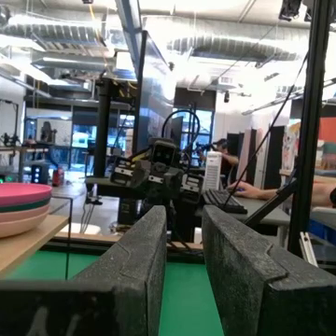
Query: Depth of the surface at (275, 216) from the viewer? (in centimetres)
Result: 106.3
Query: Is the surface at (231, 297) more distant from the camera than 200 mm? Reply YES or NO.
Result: NO
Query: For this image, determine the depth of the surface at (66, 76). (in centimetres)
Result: 525.4
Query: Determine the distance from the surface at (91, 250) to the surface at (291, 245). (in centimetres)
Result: 51.4
